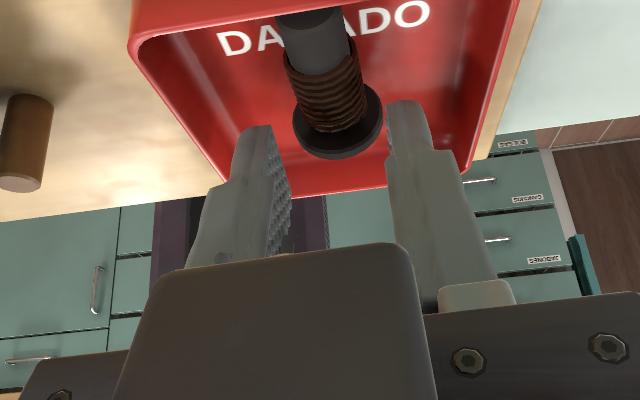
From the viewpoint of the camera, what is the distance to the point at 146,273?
1.558 meters

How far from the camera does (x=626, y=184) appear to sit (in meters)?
2.044

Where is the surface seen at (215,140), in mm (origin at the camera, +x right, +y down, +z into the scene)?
(-43, -25, 204)

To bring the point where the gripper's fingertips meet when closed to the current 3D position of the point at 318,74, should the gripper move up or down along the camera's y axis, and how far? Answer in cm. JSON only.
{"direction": "up", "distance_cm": 2.2}

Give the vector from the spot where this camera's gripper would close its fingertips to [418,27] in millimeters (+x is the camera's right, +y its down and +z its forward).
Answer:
(29, -43, 10)

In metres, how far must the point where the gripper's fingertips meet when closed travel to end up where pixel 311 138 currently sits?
0.024

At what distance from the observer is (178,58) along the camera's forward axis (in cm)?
16.9

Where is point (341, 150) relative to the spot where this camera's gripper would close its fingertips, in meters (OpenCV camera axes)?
(0.003, -0.002, 0.017)

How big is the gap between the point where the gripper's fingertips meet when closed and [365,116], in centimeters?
2.8

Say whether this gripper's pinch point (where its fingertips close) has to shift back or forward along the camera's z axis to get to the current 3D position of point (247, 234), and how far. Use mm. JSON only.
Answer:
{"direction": "back", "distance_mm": 45}

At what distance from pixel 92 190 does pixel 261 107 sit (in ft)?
0.409

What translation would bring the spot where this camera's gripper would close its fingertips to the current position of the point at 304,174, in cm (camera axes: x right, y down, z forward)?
(-1.2, 0.3, 8.3)

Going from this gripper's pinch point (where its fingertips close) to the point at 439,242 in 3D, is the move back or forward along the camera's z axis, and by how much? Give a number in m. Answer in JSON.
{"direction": "back", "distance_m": 0.061}

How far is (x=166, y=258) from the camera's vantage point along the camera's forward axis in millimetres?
656

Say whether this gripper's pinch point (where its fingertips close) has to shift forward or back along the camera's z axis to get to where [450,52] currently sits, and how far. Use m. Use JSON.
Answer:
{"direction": "forward", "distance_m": 0.023}

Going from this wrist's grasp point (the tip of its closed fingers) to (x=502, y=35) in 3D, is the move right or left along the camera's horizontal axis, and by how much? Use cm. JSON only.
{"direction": "right", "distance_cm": 4.9}

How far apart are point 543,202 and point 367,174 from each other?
1388 millimetres

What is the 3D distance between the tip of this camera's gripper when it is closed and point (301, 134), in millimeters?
27

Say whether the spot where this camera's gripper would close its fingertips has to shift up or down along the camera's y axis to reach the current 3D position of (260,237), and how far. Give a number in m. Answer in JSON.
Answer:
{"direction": "down", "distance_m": 0.024}

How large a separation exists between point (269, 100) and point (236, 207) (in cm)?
9.0
